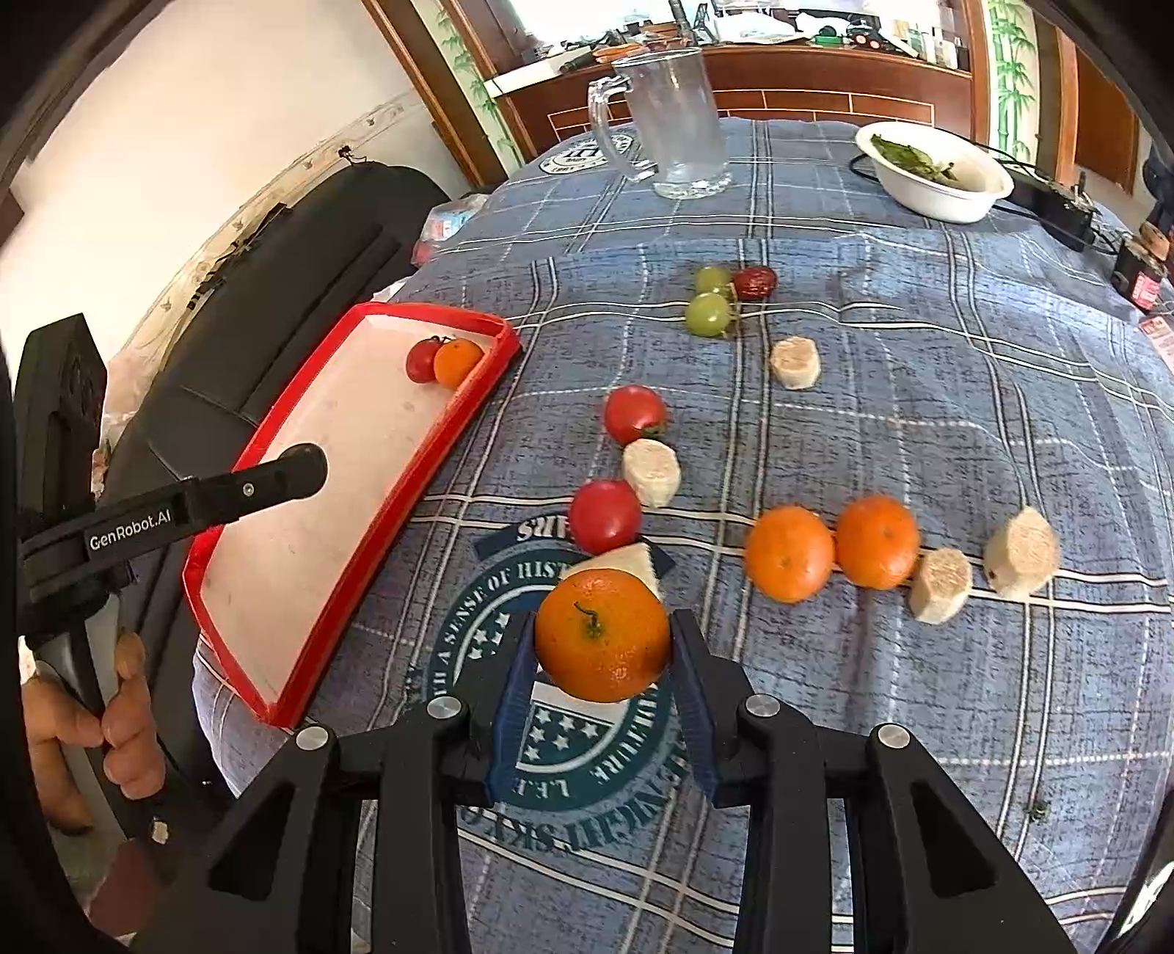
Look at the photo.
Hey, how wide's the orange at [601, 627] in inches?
1.3 inches
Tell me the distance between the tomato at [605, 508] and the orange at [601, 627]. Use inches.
3.6 inches
